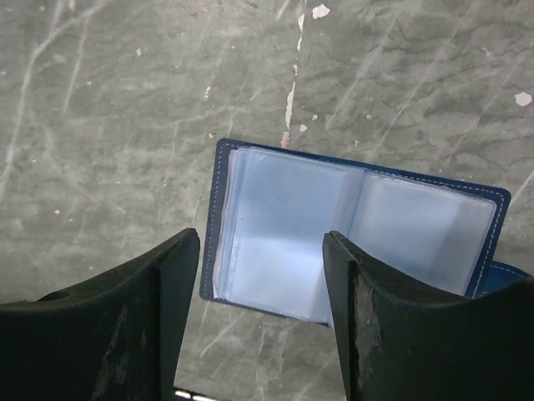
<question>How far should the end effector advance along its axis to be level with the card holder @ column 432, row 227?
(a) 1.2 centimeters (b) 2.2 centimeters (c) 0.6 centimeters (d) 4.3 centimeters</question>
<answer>(b) 2.2 centimeters</answer>
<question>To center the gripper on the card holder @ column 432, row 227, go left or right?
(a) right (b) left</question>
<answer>(a) right</answer>
